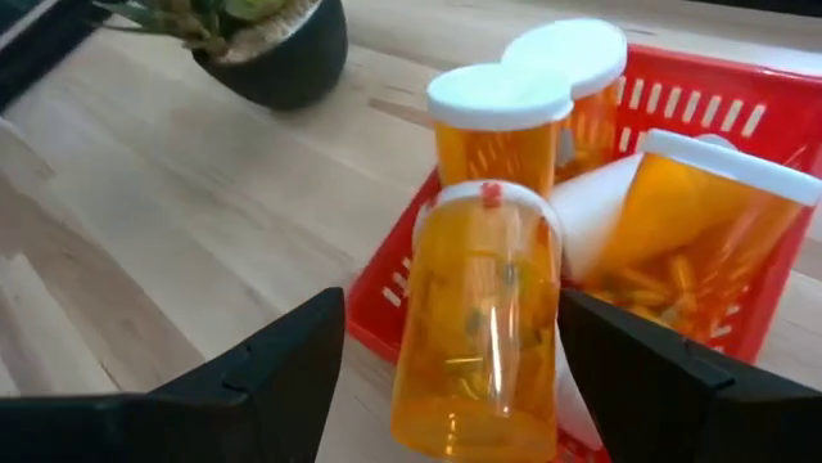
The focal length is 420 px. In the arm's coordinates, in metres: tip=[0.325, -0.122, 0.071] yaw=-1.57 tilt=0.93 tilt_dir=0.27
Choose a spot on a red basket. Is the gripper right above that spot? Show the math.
Red basket: pixel (701, 95)
Spot straight below the gripper: (459, 301)
Error right in the picture ≈ 0.092 m
Error up in the picture ≈ 0.091 m
Picture right, in the arm's axes = (cos(yaw), sin(yaw)) = (cos(-1.57), sin(-1.57)) = (0.001, -1.000)
Picture up, in the arm's axes = (-sin(yaw), cos(yaw)) = (1.000, 0.001)
Move = error right * picture right + error up * picture up = 0.092 * (0.001, -1.000) + 0.091 * (1.000, 0.001) = (0.091, -0.092) m
Target = tip + move = (0.325, -0.122) + (0.091, -0.092) = (0.416, -0.214) m
Distance to move = sqrt(0.091^2 + (-0.092)^2) = 0.129 m
Lined up (within 0.02 m)? 0.129 >= 0.02, so no
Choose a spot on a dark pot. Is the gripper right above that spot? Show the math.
Dark pot: pixel (262, 46)
Spot straight below the gripper: (459, 301)
Error right in the picture ≈ -0.112 m
Error up in the picture ≈ 0.172 m
Picture right, in the arm's axes = (cos(yaw), sin(yaw)) = (cos(-1.57), sin(-1.57)) = (0.001, -1.000)
Picture up, in the arm's axes = (-sin(yaw), cos(yaw)) = (1.000, 0.001)
Move = error right * picture right + error up * picture up = -0.112 * (0.001, -1.000) + 0.172 * (1.000, 0.001) = (0.172, 0.112) m
Target = tip + move = (0.325, -0.122) + (0.172, 0.112) = (0.497, -0.010) m
Distance to move = sqrt(0.172^2 + 0.112^2) = 0.205 m
Lined up (within 0.02 m)? 0.205 >= 0.02, so no
